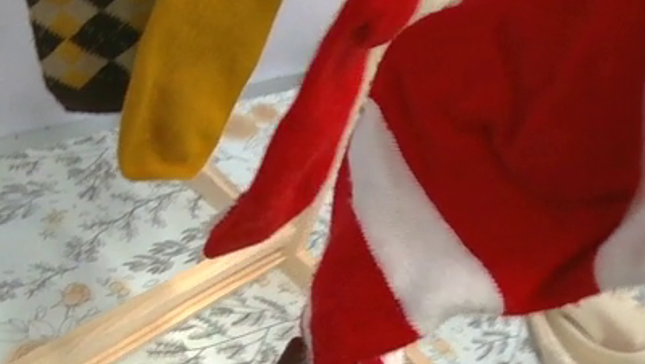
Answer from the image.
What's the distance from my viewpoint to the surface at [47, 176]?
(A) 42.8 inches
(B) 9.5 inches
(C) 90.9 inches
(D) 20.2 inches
D

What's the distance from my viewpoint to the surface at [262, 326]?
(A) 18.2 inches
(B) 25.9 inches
A

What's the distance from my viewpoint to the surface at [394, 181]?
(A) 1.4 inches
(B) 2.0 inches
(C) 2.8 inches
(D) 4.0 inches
D

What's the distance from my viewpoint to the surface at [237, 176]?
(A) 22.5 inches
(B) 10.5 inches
A

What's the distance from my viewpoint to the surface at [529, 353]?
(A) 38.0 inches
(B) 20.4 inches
B

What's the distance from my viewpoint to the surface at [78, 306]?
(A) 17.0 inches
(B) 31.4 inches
A

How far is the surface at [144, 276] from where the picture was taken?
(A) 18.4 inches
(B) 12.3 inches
A

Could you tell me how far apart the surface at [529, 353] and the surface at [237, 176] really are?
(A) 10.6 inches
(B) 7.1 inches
A

